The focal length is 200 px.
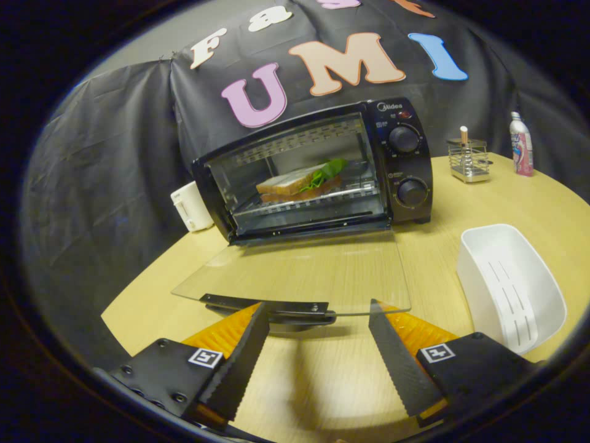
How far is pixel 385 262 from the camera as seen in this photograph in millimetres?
210

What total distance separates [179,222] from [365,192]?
0.870 m

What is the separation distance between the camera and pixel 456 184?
12.66 inches

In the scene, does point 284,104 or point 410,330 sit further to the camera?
point 284,104

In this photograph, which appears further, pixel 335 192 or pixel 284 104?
pixel 284 104

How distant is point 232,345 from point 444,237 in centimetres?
26.1

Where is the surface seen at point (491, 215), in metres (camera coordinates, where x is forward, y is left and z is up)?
(0.192, -0.291, 0.015)

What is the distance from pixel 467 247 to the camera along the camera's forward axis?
0.119 meters

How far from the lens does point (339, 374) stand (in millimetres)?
110

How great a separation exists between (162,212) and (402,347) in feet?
3.161

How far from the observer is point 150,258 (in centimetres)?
69.0

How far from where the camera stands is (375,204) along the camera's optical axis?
263 millimetres

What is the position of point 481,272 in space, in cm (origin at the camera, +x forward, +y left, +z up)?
(9.0, -12.9, -4.0)

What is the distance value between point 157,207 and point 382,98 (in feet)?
3.022

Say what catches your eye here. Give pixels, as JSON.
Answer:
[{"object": "handle", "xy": [269, 306]}, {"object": "glass door", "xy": [297, 274]}]

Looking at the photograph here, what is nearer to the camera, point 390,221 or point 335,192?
point 390,221

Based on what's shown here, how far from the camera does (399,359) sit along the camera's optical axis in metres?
0.063

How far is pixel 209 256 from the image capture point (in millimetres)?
408
